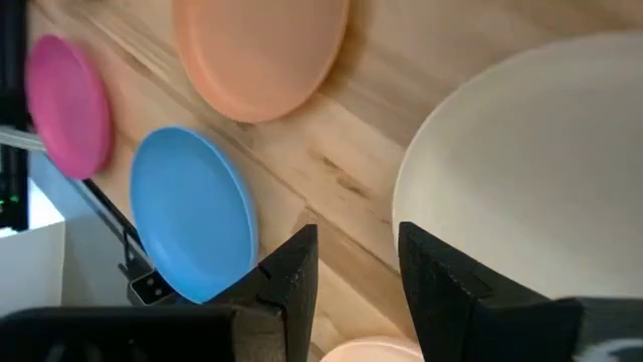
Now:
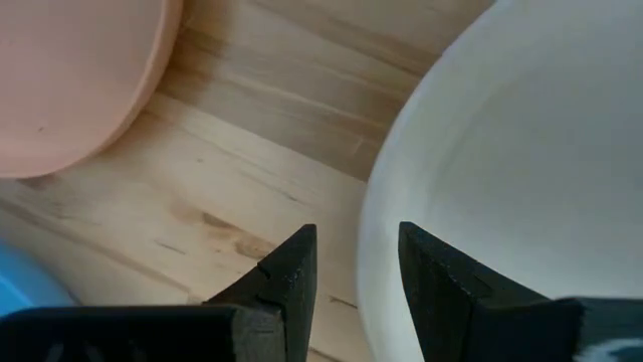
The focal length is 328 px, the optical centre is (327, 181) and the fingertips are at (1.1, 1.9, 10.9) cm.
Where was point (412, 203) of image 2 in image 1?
[431, 179]
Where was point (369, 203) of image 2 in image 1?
[403, 171]
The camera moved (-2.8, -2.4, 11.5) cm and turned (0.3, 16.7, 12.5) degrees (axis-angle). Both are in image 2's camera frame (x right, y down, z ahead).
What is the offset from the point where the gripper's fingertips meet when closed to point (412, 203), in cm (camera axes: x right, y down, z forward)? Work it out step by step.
Same point in image 1: (431, 179)
Lens distortion: small
With the camera's turn undone = (431, 179) rotated by (-0.3, -16.7, -12.5) degrees = (330, 169)
Disparity in x = 330 - 412 = -82 px
Pixels from centre = 330 - 327 = 3 px
Depth = (focal length · move right - pixels from centre · move ahead) / disparity = (328 · (-2.8) - 3 · 11.5) / (-82) = (-918.4 - 34.5) / (-82) = -952.9 / (-82) = 11.6 cm
Right of the camera = (x - centre x) · depth / focal length = (412 - 327) · 11.6 / 328 = 3.0 cm
Down from the camera = (y - centre y) · depth / focal length = (203 - 181) · 11.6 / 328 = 0.8 cm
Offset = (right, down, depth) - fingertips = (3.0, 0.8, 11.6) - (1.1, 1.9, 10.9) = (1.9, -1.1, 0.7) cm
Between the fingers? maybe
